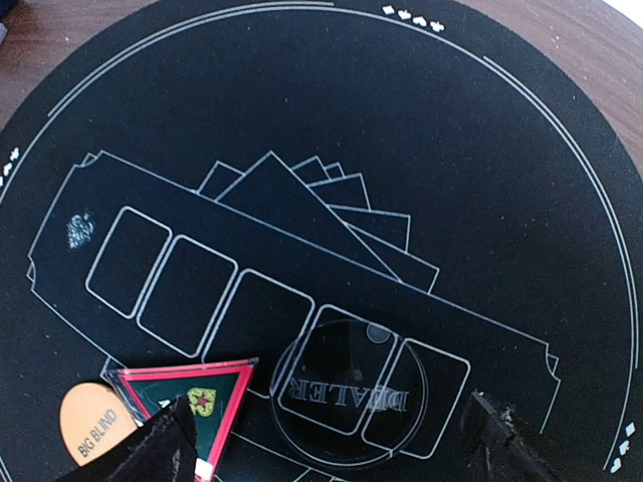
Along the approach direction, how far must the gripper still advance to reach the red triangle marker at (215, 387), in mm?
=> ~25 mm
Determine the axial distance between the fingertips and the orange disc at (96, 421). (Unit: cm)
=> ~1.0 cm
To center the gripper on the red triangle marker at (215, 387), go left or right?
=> Left
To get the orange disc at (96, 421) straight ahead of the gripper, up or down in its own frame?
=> Down
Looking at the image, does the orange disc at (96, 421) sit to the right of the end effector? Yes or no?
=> No
